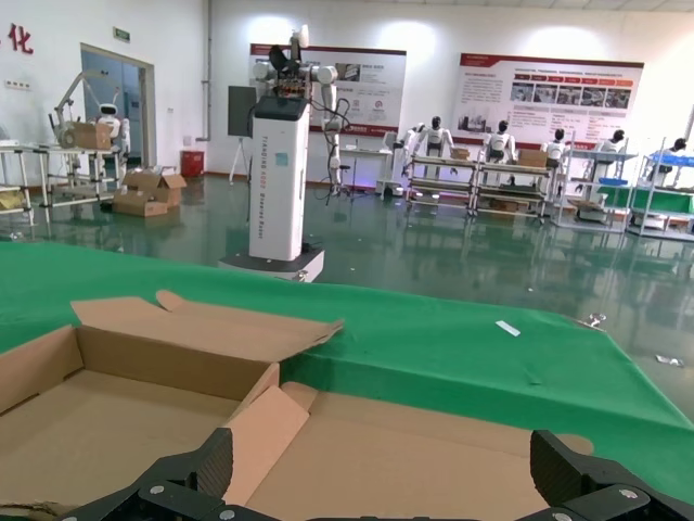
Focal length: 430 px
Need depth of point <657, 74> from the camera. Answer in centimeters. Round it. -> 563 centimeters
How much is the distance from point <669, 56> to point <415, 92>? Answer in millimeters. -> 3337 millimeters
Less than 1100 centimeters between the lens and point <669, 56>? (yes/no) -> yes
